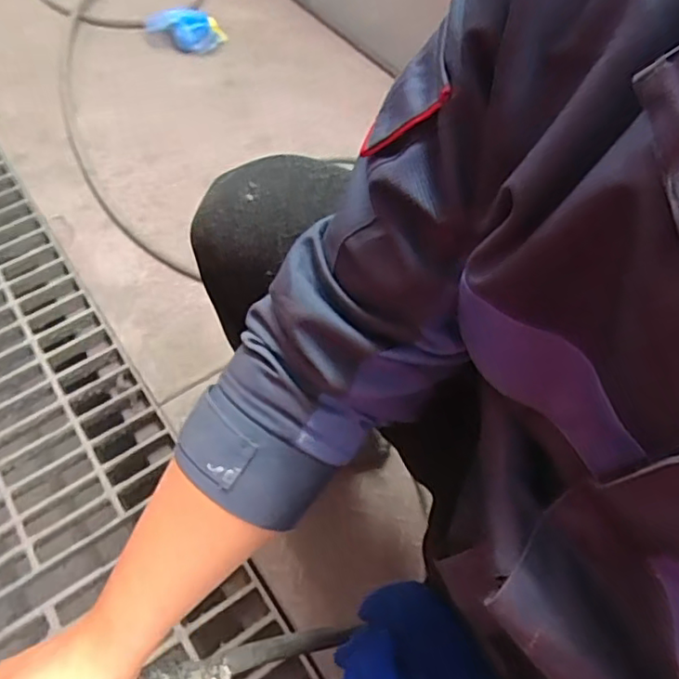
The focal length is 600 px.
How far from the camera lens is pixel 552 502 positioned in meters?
0.276

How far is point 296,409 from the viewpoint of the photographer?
33.9 cm

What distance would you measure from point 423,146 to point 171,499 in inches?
9.77

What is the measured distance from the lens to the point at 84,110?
111.8 cm

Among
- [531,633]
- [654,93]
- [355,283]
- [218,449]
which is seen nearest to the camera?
[654,93]

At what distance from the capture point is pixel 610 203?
7.15 inches

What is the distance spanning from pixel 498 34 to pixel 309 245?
5.77 inches

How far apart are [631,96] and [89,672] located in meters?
0.372

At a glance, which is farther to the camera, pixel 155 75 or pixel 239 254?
pixel 155 75

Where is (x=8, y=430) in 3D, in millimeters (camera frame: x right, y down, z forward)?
(-459, 126, 789)

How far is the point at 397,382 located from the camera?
0.327 meters

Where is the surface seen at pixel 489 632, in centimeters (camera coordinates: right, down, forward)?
(8.6, 17.2, 36.9)

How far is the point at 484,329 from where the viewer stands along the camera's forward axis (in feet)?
0.852

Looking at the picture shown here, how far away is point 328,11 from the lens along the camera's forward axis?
52.70 inches

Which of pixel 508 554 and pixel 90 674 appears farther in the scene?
pixel 90 674

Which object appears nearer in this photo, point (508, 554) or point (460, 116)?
point (460, 116)

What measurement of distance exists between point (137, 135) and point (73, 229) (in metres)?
0.238

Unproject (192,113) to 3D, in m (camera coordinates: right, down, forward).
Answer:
(-0.293, -0.450, 1.147)

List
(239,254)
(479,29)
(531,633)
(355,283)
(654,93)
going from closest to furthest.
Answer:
(654,93) → (479,29) → (531,633) → (355,283) → (239,254)

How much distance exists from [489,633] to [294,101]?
3.489ft

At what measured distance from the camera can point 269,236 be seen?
38.6cm

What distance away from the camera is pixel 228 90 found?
1.207 metres

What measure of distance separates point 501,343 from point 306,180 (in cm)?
19.8
